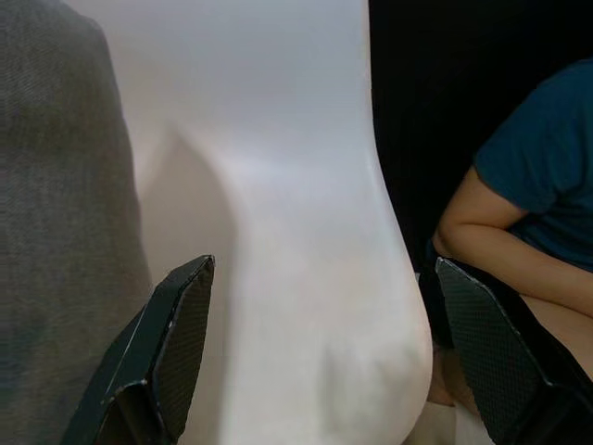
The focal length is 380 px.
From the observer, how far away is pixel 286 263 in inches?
16.61

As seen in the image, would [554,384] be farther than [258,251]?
No

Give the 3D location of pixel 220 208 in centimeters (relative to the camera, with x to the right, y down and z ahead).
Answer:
(-9.1, -1.2, 44.7)

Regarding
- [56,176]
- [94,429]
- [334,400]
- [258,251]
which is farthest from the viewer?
[258,251]

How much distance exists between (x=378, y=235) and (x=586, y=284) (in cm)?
21.9

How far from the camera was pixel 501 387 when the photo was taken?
80mm

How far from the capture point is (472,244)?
1.612ft

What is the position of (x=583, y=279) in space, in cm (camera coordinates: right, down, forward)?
(30.3, 6.5, 39.3)

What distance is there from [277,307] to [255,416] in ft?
0.349

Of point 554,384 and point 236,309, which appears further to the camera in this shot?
point 236,309

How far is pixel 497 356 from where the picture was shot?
0.269 ft

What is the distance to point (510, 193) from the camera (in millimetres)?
458

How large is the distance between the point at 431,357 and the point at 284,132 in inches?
11.60

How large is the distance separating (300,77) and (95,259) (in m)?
0.328

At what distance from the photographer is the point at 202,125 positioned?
443mm

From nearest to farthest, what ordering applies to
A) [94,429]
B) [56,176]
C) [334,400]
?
1. [94,429]
2. [56,176]
3. [334,400]

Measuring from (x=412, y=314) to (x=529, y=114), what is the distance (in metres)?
0.267

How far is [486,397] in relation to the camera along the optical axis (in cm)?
8.5

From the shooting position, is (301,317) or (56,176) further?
(301,317)

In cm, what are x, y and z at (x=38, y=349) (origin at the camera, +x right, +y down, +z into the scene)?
(-7.9, 4.0, 11.4)

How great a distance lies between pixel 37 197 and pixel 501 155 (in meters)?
0.474

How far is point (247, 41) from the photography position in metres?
0.386

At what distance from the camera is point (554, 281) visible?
0.412 metres
